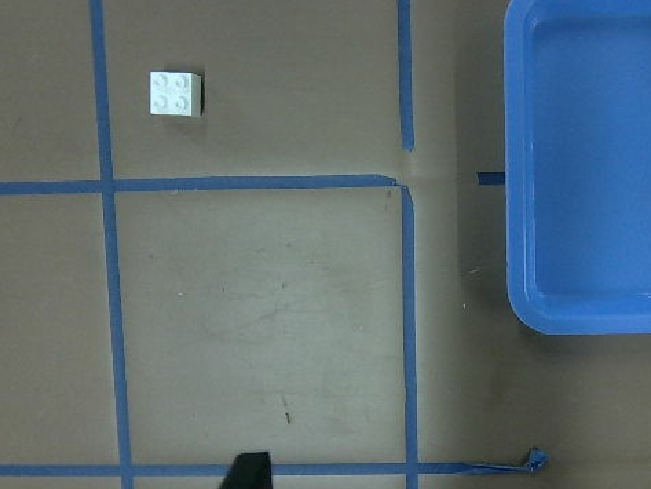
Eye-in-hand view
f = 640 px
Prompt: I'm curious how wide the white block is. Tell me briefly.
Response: 0.04 meters

